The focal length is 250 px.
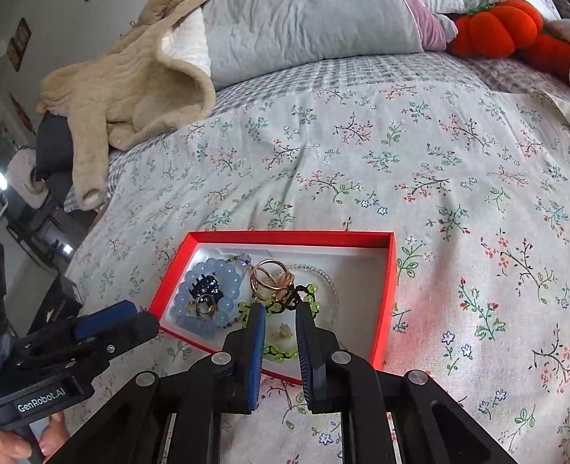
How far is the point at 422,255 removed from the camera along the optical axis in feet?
0.595

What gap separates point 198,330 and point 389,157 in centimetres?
27.7

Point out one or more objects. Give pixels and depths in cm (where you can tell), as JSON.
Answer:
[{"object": "green bead bracelet", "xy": [279, 352]}, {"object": "beige fleece garment", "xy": [137, 81], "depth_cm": 69.7}, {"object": "pale blue bead bracelet", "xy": [231, 273]}, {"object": "shallow red box", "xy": [389, 285], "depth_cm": 12.1}]

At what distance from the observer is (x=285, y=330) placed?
14.5 centimetres

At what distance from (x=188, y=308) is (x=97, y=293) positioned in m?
0.254

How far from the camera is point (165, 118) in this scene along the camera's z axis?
20.42 inches

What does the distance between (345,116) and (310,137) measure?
2.39 inches

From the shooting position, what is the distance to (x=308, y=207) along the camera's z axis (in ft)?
0.832

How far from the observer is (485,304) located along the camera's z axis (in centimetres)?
13.5

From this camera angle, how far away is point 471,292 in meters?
0.144

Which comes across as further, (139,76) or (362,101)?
(139,76)

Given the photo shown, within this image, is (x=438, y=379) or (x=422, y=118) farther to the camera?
(x=422, y=118)

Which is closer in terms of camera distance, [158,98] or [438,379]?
[438,379]

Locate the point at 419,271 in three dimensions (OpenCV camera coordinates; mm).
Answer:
(105, 30, 175)

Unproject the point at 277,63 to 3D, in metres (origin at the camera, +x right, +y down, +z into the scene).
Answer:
(-0.018, -0.453, 0.568)

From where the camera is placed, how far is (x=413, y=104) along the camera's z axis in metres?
0.291

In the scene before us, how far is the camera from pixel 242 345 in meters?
0.084

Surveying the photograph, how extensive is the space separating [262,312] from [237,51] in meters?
0.708
